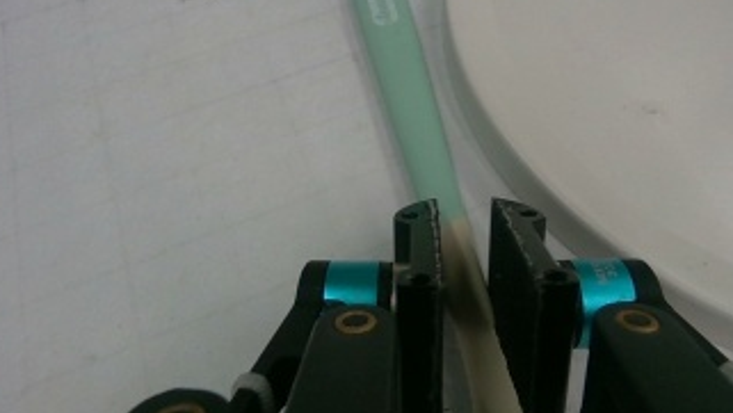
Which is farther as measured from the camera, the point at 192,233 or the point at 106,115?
the point at 106,115

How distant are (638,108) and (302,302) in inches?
3.59

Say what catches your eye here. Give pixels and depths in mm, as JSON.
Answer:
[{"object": "spatula", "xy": [414, 112], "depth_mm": 124}]

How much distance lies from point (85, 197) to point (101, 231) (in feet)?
0.038

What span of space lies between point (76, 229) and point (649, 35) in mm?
151

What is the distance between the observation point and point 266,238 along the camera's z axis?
0.386ft

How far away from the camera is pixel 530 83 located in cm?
11.9

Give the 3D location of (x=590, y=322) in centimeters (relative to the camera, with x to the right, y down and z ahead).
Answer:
(3.3, 1.7, 6.9)

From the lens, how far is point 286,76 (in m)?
0.139

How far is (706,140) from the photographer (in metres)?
0.108

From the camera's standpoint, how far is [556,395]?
0.071 m

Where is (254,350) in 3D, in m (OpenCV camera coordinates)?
(-0.023, 0.030, 0.106)

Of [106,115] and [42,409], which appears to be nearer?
[42,409]

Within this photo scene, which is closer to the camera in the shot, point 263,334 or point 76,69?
point 263,334

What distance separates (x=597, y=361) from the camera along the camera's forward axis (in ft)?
0.205

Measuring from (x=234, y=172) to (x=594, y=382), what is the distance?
0.096 m

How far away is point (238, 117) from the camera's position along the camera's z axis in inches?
5.33

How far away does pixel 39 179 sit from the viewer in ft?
0.436
